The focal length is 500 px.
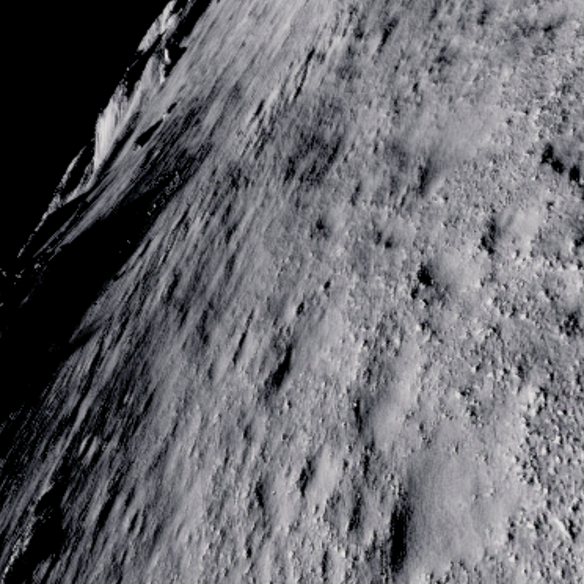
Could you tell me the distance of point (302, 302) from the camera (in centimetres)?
979

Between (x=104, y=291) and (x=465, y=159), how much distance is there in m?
19.7

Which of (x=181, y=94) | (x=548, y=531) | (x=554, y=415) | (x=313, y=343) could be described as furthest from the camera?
(x=181, y=94)

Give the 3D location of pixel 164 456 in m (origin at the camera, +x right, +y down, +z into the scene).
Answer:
(-2.86, 3.64, 10.82)

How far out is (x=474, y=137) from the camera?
8.29 metres

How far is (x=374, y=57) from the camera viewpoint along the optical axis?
13.8 m

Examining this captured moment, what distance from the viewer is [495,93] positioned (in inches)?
334

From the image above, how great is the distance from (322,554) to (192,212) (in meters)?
16.2

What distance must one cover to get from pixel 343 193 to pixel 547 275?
5803 millimetres

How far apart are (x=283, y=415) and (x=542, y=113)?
5.89 metres

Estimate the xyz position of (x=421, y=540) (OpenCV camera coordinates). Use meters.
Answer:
(1.32, 2.58, 5.15)

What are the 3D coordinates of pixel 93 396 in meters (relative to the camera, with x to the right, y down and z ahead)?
(-6.81, 3.58, 16.64)

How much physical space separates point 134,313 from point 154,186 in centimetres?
1421

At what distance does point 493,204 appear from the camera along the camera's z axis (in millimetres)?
7087

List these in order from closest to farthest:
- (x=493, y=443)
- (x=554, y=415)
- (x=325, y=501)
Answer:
1. (x=554, y=415)
2. (x=493, y=443)
3. (x=325, y=501)

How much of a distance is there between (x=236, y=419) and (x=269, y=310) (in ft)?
8.18

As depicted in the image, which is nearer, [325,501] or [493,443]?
[493,443]

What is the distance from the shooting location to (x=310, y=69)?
18.5m

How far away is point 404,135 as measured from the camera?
33.4ft

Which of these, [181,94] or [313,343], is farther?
[181,94]

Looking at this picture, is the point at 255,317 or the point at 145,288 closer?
the point at 255,317

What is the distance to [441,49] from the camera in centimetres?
1087

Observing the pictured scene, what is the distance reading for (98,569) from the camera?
10.2 m
